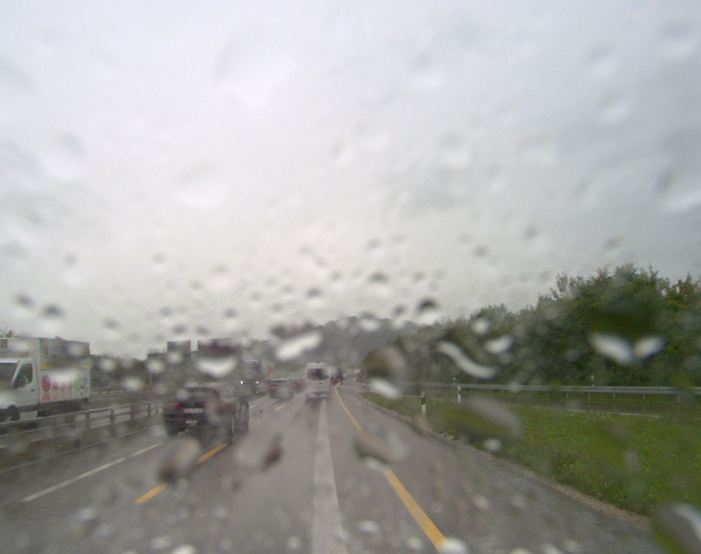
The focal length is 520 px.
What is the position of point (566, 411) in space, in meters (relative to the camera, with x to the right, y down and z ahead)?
(7.48, 4.69, 18.42)

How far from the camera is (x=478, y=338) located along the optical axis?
51974 millimetres

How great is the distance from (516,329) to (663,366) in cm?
1748

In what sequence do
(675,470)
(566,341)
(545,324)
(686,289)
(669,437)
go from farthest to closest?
(545,324) → (566,341) → (686,289) → (669,437) → (675,470)

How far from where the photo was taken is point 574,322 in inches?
1476

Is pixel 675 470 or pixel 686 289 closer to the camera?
pixel 675 470

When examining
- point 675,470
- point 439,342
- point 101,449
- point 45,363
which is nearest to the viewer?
point 675,470

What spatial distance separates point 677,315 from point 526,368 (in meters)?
15.2

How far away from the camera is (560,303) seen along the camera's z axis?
4232 cm

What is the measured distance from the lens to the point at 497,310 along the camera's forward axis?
6843cm

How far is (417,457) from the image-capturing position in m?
9.25

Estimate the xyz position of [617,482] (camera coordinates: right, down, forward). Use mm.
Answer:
(3325, 2539, 6483)

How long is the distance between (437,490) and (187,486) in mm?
7462

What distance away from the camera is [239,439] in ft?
40.1

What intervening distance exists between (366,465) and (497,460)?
8.34 ft

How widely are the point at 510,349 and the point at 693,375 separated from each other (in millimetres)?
18135

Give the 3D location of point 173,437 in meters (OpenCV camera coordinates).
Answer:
(-4.31, 3.81, 11.96)

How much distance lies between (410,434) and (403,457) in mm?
3653

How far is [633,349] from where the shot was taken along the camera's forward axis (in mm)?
33020

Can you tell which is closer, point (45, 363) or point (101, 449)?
point (101, 449)

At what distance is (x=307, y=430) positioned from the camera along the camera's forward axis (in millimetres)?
35842

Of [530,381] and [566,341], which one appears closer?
[566,341]

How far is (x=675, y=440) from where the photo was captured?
11232 millimetres
